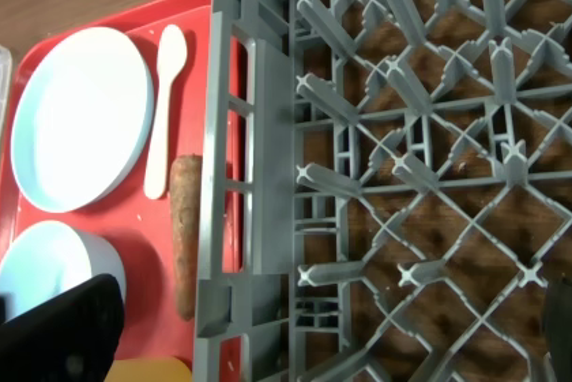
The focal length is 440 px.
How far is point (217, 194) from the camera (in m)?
0.248
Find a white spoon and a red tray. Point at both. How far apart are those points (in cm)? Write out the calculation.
White spoon: at (170, 47), depth ≈ 40.9 cm
Red tray: at (128, 218), depth ≈ 39.2 cm
Gap in the image plane ≈ 15.9 cm
Depth gap = 40.9 − 39.2 = 1.7 cm
Straight-line distance = √(gap in the image plane² + depth gap²) = √(15.9² + 1.7²) = 16.0 cm
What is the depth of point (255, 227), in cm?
27.8
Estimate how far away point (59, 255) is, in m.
0.397
